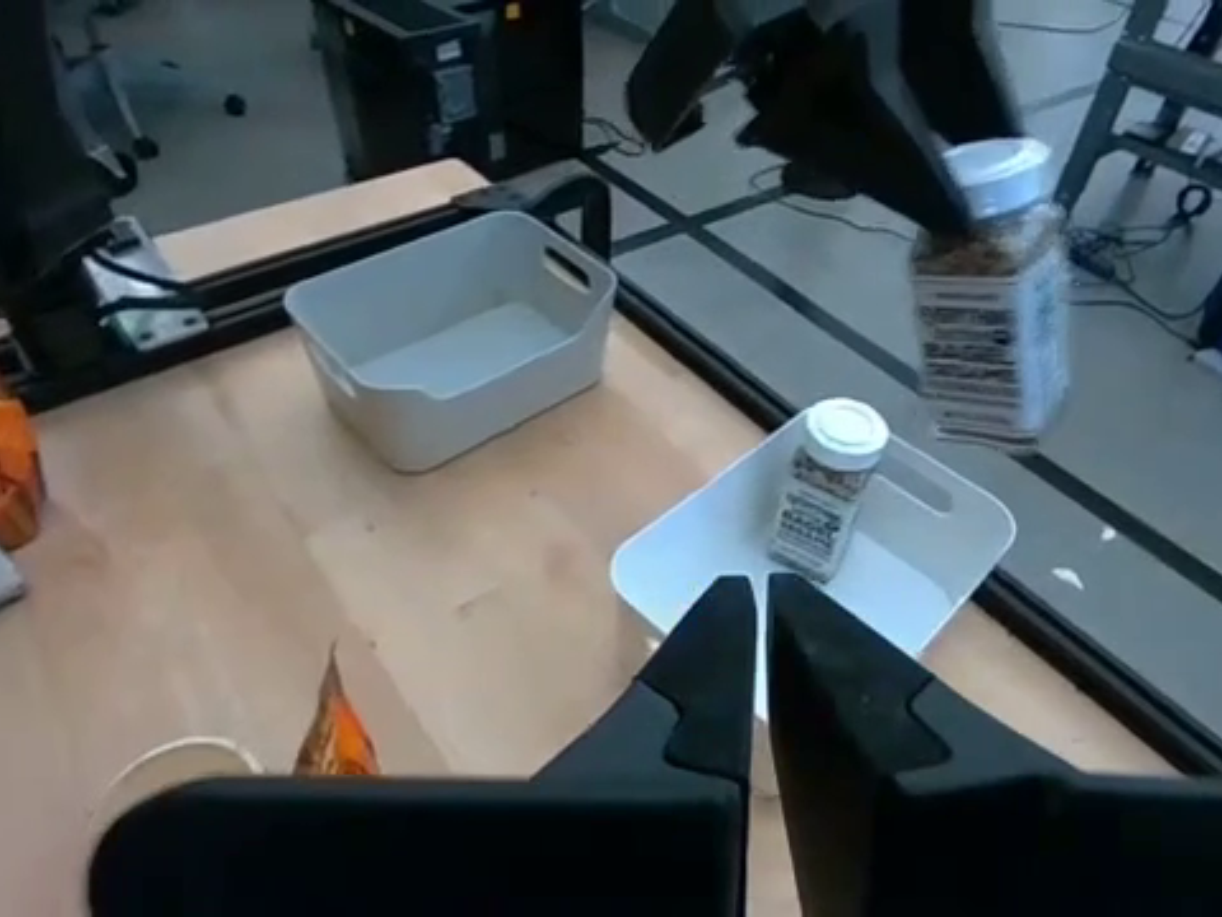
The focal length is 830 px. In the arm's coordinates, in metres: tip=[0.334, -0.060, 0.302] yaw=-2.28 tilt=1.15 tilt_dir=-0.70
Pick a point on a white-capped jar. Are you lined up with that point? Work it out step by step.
White-capped jar: pixel (994, 281)
Spot straight below the gripper: below the picture
Error right in the picture ≈ 0.093 m
Error up in the picture ≈ 0.172 m
Picture right, in the arm's axes = (cos(yaw), sin(yaw)) = (cos(-2.28), sin(-2.28)) = (-0.651, -0.759)
Picture up, in the arm's axes = (-sin(yaw), cos(yaw)) = (0.759, -0.651)
Move = error right × picture right + error up × picture up = 0.093 × (-0.651, -0.759) + 0.172 × (0.759, -0.651) = (0.070, -0.183) m
New position = tip + move = (0.334, -0.060) + (0.070, -0.183) = (0.404, -0.243) m
Distance to move = √(0.070² + (-0.183)²) = 0.196 m
Lined up (within 0.02 m)? 0.196 ≥ 0.02, so no
